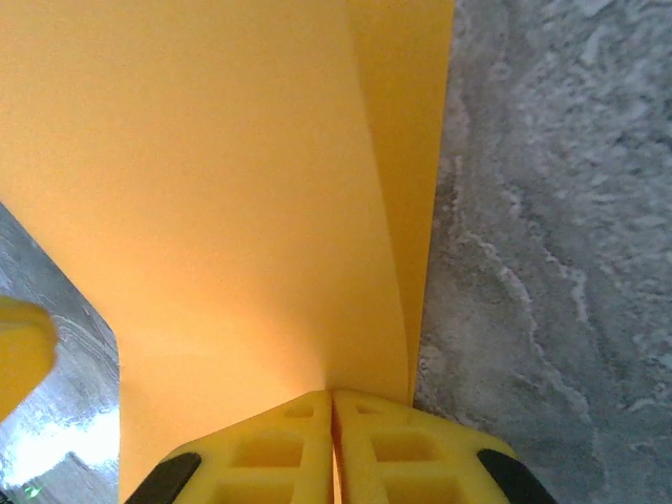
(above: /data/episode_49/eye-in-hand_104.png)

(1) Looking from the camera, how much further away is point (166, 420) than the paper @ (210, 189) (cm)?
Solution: 4.8 centimetres
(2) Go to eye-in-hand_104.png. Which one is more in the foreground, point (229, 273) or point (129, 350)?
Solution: Point (229, 273)
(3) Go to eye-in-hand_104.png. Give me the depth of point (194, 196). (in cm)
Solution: 8.5 centimetres
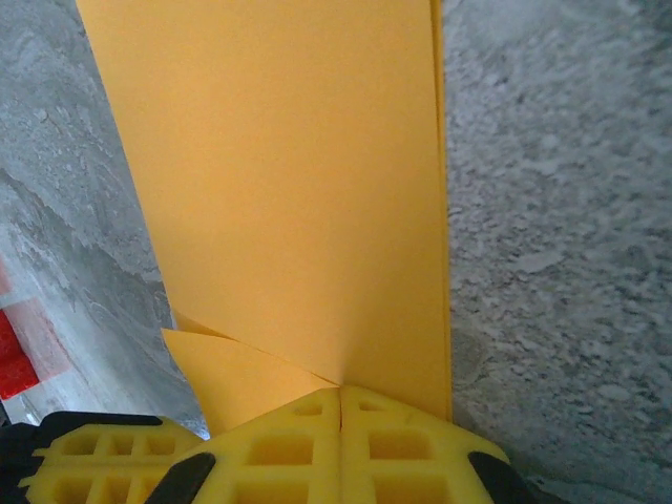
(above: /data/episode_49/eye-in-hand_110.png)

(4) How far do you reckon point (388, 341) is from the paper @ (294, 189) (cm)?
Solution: 3.5 centimetres
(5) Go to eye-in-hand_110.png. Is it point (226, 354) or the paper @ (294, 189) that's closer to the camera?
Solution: The paper @ (294, 189)
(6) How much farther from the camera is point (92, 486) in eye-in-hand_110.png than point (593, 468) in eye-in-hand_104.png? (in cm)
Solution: 5.6 centimetres
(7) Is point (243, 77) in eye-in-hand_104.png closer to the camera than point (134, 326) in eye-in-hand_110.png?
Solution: Yes
